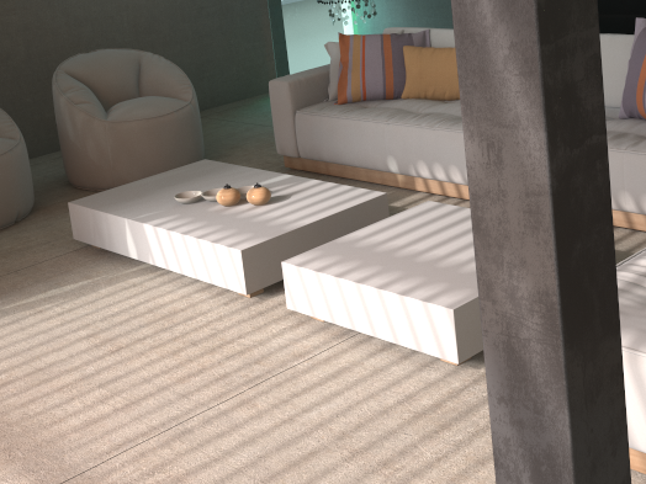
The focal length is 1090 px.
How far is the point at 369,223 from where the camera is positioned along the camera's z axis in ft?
16.9

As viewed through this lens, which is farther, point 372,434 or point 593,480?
point 372,434

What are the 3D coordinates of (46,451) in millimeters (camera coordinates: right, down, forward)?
(-913, 681, 3728)

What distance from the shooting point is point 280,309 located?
466 cm

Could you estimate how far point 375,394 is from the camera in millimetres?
3853

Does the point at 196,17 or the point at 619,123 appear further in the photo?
the point at 196,17

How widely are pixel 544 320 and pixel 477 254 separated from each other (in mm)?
114

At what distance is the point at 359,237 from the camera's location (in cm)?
465

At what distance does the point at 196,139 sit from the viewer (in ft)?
22.8

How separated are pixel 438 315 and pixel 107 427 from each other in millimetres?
1192

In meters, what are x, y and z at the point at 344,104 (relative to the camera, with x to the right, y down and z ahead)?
(0.13, -0.82, 6.50)

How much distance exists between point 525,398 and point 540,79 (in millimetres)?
410

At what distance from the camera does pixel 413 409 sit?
3.72 metres

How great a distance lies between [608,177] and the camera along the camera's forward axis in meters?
1.34

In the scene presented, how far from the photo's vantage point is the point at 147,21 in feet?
27.3

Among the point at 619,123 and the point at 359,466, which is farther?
the point at 619,123

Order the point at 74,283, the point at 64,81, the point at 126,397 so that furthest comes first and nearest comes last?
the point at 64,81
the point at 74,283
the point at 126,397

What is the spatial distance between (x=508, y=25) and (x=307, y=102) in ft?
17.8

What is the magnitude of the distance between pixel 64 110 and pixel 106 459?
139 inches

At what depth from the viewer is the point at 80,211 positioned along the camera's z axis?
18.4ft

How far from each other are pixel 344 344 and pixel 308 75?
2.72 meters

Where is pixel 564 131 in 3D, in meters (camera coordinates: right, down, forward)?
(0.28, -0.13, 1.26)

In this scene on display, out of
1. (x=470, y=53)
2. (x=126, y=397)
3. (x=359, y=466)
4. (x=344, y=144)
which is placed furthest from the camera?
(x=344, y=144)
